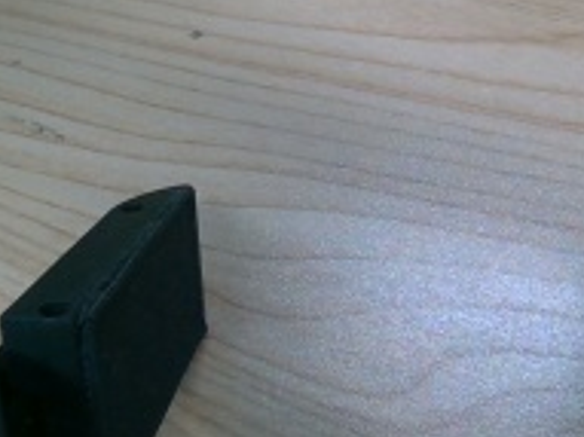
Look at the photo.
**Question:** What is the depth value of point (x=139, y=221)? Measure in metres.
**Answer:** Around 0.081 m.

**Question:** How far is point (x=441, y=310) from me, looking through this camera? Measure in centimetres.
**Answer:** 10.4 cm, roughly.

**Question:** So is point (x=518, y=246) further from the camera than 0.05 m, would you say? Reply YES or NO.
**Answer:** YES.

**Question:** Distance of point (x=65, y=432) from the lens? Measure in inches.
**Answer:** Looks like 2.6 in.

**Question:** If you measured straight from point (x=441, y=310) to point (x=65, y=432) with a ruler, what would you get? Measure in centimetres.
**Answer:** They're about 5.9 cm apart.

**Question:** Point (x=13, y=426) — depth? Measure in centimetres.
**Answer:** It's 6.6 cm away.

